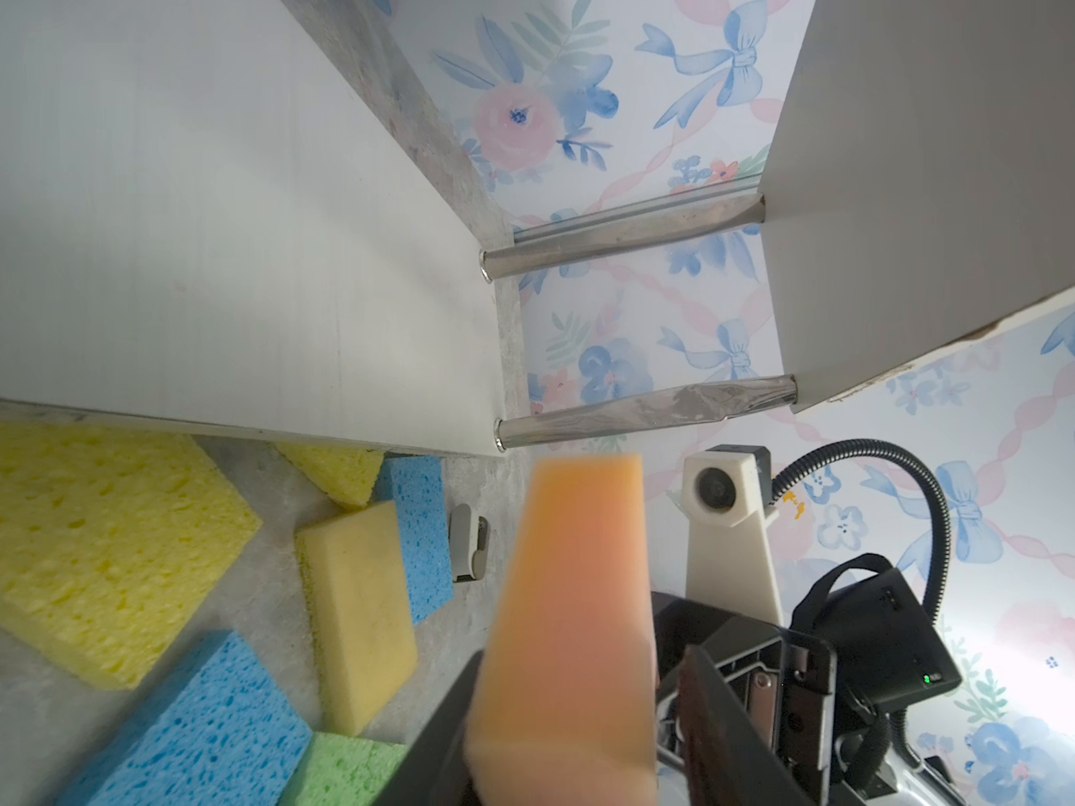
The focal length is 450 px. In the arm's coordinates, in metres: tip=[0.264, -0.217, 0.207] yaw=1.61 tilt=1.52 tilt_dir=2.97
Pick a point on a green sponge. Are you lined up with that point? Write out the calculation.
Green sponge: at (347, 768)
Going straight down, the gripper lands at: (93, 720)
Offset right in the image ≈ 0.164 m
Offset up in the image ≈ 0.034 m (as if seen from straight overhead; perspective puts the point's pixel below the landing spot)
Image right, in the arm's axes = (cos(yaw), sin(yaw)) = (cos(1.61), sin(1.61)) = (-0.039, 0.999)
Image up, in the arm's axes = (-sin(yaw), cos(yaw)) = (-0.999, -0.039)
Move = offset right × image right + offset up × image up = 0.164 × (-0.039, 0.999) + 0.034 × (-0.999, -0.039) = (-0.040, 0.163) m
Goal = tip + move = (0.264, -0.217) + (-0.040, 0.163) = (0.224, -0.054) m
Distance to move = √((-0.040)² + 0.163²) = 0.168 m
Lined up (within 0.02 m)? 0.168 ≥ 0.02, so no
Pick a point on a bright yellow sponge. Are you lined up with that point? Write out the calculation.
Bright yellow sponge: at (105, 524)
Going straight down, the gripper lands at: (93, 720)
Offset right in the image ≈ -0.010 m (as if seen from straight overhead; perspective puts the point's pixel right of the landing spot)
Offset up in the image ≈ 0.058 m
Image right, in the arm's axes = (cos(yaw), sin(yaw)) = (cos(1.61), sin(1.61)) = (-0.039, 0.999)
Image up, in the arm's axes = (-sin(yaw), cos(yaw)) = (-0.999, -0.039)
Move = offset right × image right + offset up × image up = -0.010 × (-0.039, 0.999) + 0.058 × (-0.999, -0.039) = (-0.058, -0.012) m
Goal = tip + move = (0.264, -0.217) + (-0.058, -0.012) = (0.206, -0.229) m
Distance to move = √((-0.058)² + (-0.012)²) = 0.059 m
Lined up (within 0.02 m)? 0.059 ≥ 0.02, so no
